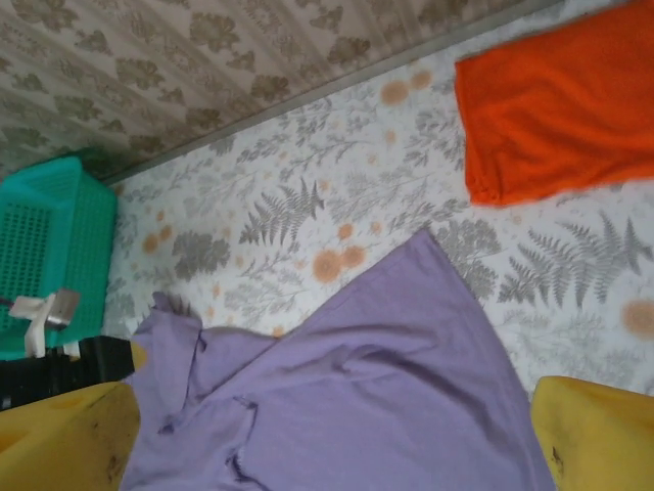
**How far ahead, along the approach direction, is the purple cloth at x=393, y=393 from the gripper fingers?**
296 mm

**Looking at the image, is the purple cloth situated on the gripper's left or right?**
Right

